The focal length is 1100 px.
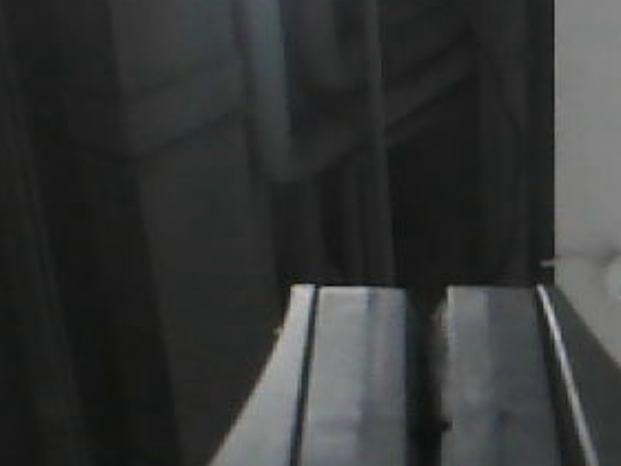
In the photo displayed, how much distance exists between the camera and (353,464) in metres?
0.082

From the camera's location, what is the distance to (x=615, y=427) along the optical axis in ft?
0.271

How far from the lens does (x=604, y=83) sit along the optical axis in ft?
8.818

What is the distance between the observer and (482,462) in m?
0.082

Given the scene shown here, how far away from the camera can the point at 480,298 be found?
4.19 inches

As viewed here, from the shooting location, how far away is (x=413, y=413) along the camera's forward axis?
0.088 metres

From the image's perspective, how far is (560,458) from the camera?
8.2cm

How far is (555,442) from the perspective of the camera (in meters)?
0.083

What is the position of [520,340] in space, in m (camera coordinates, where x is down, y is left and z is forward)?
(0.009, -0.018, 0.095)

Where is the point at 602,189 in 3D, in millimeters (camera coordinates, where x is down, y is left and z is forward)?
(-108, -761, 2823)

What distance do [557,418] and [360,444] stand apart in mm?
16

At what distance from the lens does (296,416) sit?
0.088m

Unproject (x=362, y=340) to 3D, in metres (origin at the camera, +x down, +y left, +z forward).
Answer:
(0.009, -0.005, 0.095)
